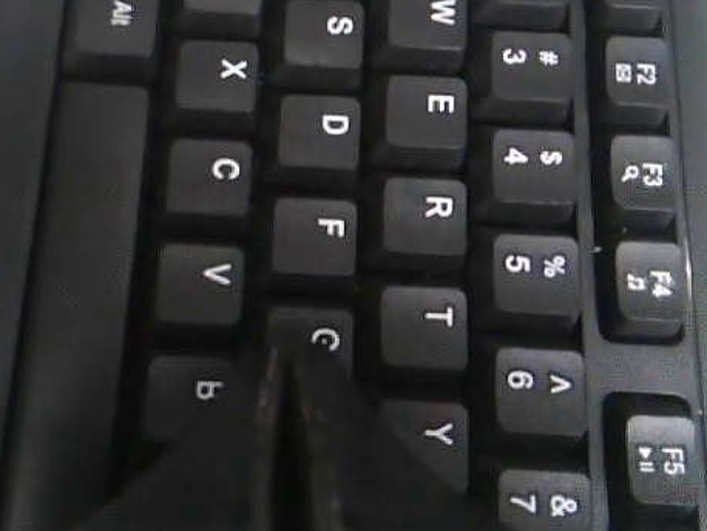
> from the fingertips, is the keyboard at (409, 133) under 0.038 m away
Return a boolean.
False
